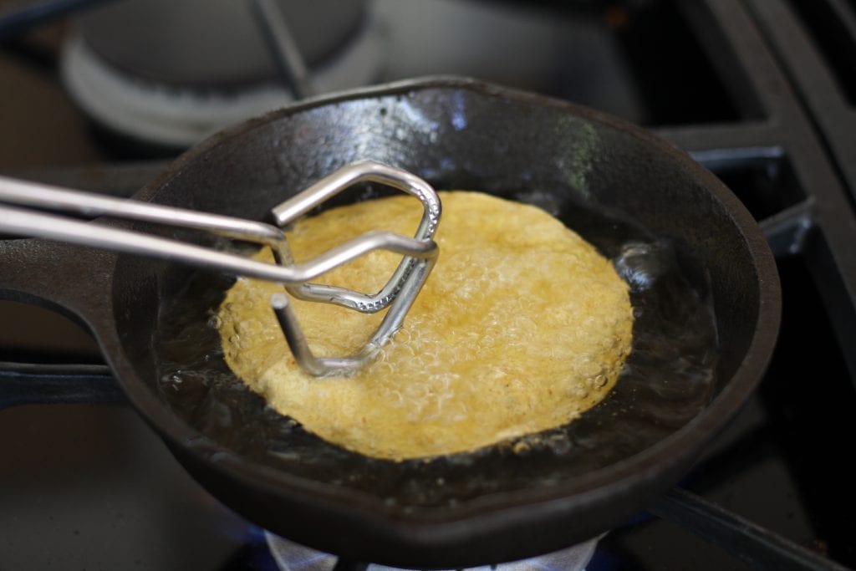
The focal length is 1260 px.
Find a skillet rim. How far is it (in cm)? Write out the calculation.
Position in the image: (500, 502)
Edge pixels: (140, 409), (777, 327)
Span in pixels = √((777 − 140)² + (409 − 327)²) = 642 px
True span ≈ 17.4 cm
Distance from the camera = focal length × true span / span in pixels = 1260 × 17.4 / 642 = 34.1 cm
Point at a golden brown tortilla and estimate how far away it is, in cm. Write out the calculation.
Position in the image: (452, 343)
Edge pixels: (226, 356), (630, 312)
Span in pixels = √((630 − 226)² + (356 − 312)²) = 406 px
True span ≈ 13.5 cm
Distance from the camera = focal length × true span / span in pixels = 1260 × 13.5 / 406 = 41.9 cm
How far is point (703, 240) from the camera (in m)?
0.441
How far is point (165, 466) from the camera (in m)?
0.456
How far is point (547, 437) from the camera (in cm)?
39.2
